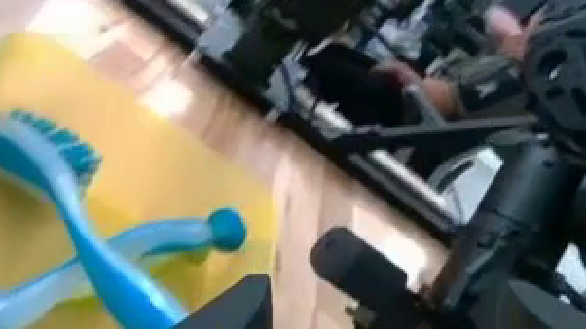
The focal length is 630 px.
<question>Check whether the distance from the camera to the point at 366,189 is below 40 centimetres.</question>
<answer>No.</answer>
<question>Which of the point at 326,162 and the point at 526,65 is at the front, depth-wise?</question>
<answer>The point at 526,65.</answer>
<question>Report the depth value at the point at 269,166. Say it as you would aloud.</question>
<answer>Sixty-four centimetres.</answer>
